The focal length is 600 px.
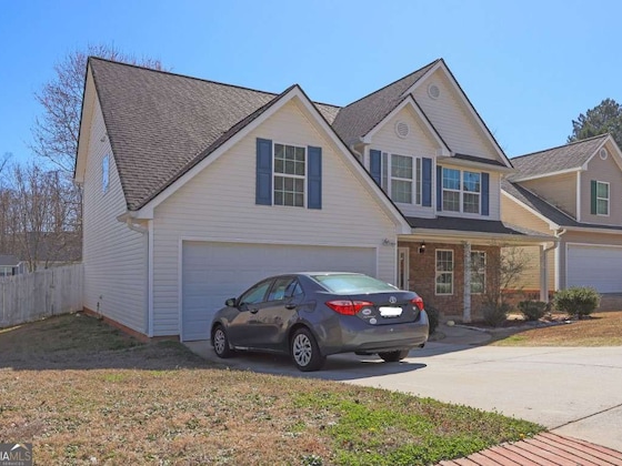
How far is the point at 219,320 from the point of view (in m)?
10.9

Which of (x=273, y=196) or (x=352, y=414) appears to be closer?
(x=352, y=414)

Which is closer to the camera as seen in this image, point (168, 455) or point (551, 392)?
point (168, 455)

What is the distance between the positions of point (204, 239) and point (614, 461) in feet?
32.8

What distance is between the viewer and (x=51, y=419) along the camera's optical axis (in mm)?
5194

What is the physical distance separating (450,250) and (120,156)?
454 inches

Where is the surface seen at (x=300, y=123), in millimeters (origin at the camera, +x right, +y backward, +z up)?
(-259, -14716, 2705)

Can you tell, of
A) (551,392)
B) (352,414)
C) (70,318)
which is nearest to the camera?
(352,414)

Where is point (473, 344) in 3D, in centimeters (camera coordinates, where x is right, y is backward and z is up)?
(360, -1310, -247)

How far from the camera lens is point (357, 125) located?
1875cm

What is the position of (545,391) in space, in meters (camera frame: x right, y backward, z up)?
(2.70, -6.80, -1.82)

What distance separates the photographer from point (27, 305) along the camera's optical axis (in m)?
21.6

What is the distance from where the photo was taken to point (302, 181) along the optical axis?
14.8 meters

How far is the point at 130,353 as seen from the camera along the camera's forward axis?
10.9 m

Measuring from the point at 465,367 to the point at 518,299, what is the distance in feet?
48.8

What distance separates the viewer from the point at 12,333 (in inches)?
717

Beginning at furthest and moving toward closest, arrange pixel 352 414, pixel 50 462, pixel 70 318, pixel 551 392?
pixel 70 318 > pixel 551 392 > pixel 352 414 > pixel 50 462

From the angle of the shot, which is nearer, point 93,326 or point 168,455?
point 168,455

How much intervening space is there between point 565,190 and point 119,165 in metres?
20.1

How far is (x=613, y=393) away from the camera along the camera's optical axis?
650 cm

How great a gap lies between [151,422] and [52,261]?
3599 centimetres

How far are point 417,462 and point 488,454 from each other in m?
0.67

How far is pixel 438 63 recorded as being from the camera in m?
20.3
